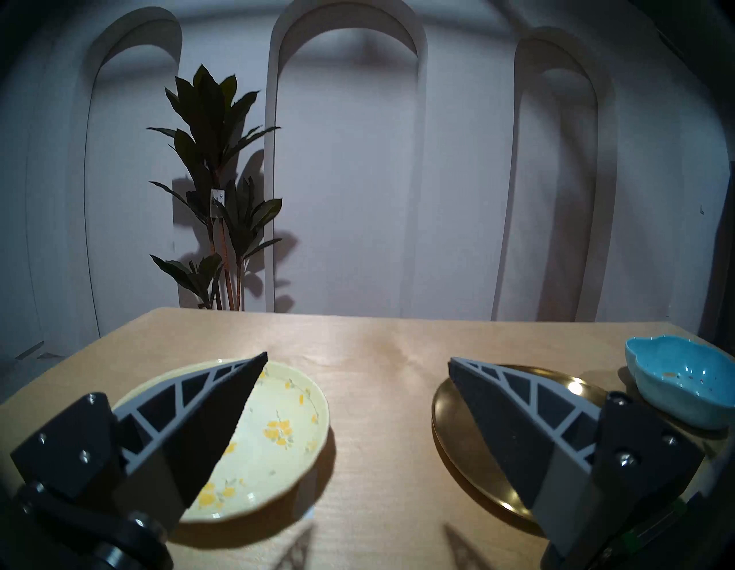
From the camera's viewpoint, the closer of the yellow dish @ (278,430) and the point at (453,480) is the point at (453,480).
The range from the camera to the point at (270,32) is 1.2 metres.
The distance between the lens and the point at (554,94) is 1.5 metres.
